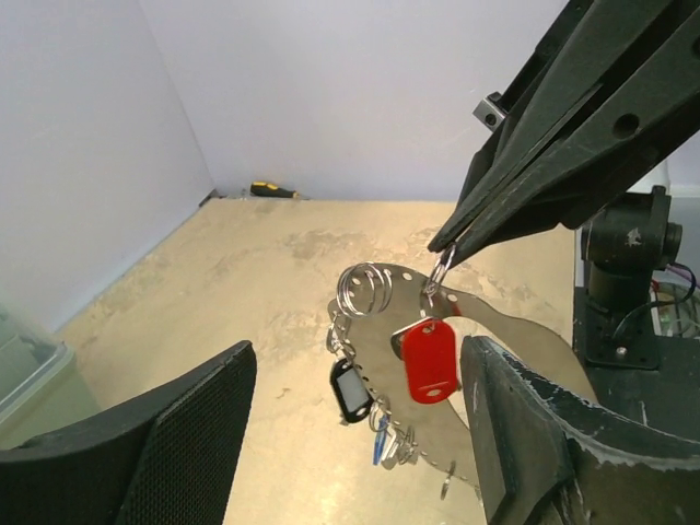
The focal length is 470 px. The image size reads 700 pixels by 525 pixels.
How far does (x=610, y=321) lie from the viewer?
49.6cm

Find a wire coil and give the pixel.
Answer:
[362,289]

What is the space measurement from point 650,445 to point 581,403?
0.101 feet

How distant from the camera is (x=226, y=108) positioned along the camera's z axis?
93.0cm

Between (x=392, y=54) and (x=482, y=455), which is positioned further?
(x=392, y=54)

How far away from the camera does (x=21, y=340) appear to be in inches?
18.71

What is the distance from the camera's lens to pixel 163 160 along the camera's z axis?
930 mm

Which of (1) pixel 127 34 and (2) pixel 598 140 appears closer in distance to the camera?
(2) pixel 598 140

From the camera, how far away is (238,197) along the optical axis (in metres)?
1.012

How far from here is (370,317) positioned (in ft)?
0.658

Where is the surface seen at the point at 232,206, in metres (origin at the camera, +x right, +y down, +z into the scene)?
(-0.232, -0.112, 0.962)

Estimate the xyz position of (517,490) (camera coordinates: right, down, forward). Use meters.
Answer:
(0.033, 0.044, 0.088)

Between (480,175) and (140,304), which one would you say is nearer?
(480,175)

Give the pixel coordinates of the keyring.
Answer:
[430, 361]

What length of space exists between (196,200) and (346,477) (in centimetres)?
73.3

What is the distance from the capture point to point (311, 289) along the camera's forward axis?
68.6 cm

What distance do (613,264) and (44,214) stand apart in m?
0.772

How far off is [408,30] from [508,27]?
0.487 feet

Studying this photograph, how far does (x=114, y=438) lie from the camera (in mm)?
75
